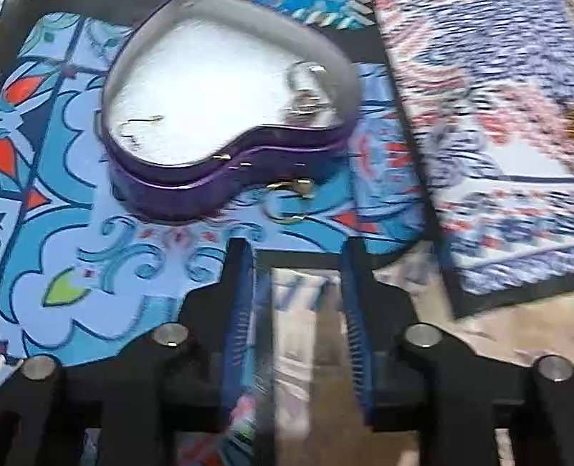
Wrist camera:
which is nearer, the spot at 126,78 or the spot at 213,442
spot at 213,442
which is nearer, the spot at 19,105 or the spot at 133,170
spot at 133,170
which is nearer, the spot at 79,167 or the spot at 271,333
spot at 271,333
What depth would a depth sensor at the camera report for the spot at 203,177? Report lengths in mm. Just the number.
142
